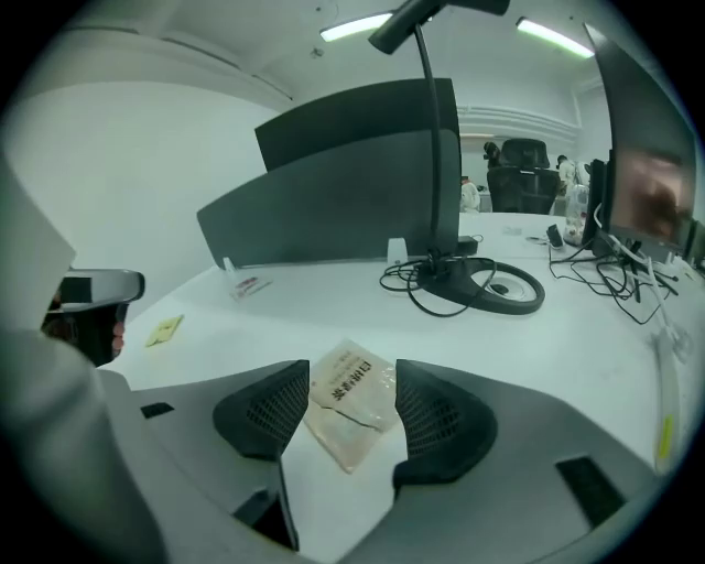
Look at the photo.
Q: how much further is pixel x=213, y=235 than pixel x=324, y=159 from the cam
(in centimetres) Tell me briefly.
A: The difference in camera distance, pixel x=213, y=235 minus pixel x=324, y=159, is 20.1cm.
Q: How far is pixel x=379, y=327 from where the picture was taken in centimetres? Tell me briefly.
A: From the lens, pixel x=379, y=327 is about 20.0cm away.
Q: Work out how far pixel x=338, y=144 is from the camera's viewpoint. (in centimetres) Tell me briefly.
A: Along the camera's viewing axis, pixel x=338, y=144 is 39.8cm out.
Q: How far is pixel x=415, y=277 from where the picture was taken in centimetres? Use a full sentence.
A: The distance from the camera to pixel x=415, y=277 comes out to 27.1cm.
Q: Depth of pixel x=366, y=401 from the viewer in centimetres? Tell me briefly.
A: Measured from the camera, pixel x=366, y=401 is 12.4cm away.
